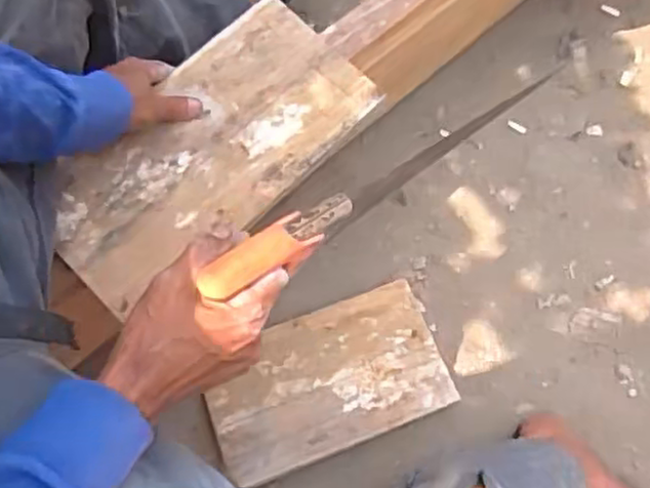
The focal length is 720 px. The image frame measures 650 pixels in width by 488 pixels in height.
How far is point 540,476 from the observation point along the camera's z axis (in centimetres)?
76.2

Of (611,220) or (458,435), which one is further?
(611,220)

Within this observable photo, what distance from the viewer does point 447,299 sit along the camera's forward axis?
97.8 cm

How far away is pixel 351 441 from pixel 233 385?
159mm

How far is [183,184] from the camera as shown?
683 mm

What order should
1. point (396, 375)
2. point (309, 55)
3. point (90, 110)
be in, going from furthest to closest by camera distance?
point (396, 375) > point (309, 55) > point (90, 110)

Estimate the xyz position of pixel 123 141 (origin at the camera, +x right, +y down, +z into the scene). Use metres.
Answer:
(-0.197, -0.100, 0.688)

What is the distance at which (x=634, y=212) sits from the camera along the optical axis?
3.392 ft

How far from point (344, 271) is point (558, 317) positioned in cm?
29.3

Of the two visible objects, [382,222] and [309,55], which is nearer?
[309,55]

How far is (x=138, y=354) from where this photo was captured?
0.460m

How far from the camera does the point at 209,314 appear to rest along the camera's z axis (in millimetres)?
474

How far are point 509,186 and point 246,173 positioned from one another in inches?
18.76

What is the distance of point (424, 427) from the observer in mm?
924

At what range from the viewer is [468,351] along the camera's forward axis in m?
0.955

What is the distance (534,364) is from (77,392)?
2.160 ft

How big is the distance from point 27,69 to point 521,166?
0.717 metres

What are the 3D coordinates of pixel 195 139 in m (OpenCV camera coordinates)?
(-0.129, -0.103, 0.700)

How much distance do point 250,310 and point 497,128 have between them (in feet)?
2.225

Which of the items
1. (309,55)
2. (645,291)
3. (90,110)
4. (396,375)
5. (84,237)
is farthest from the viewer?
(645,291)

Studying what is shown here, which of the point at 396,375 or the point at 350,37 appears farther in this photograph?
the point at 396,375

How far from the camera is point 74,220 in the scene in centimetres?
66.2

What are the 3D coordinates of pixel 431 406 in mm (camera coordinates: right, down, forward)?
(129, 198, 893)
